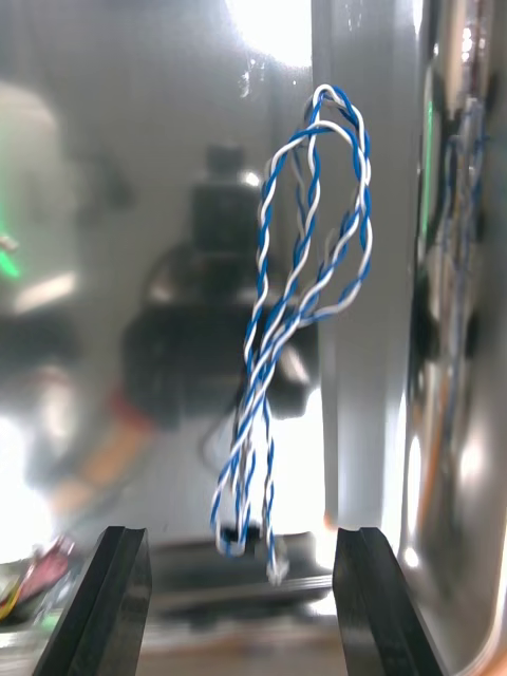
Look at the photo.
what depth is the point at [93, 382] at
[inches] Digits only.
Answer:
5
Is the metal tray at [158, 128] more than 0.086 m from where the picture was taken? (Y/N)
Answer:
Y.
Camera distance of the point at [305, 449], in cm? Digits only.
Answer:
14
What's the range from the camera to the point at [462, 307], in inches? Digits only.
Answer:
5
